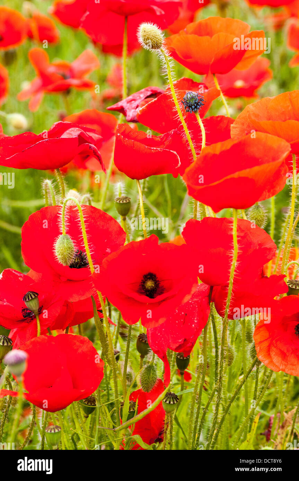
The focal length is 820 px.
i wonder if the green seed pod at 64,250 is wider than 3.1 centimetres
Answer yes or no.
no

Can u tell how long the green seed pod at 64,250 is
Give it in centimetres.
approx. 2.1 centimetres

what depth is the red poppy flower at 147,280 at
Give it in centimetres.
approx. 59.0 centimetres

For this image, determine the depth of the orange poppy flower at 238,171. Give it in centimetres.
approx. 50.3 centimetres

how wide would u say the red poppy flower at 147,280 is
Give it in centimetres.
approx. 6.9 centimetres

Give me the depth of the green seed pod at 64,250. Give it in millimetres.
approx. 560 millimetres

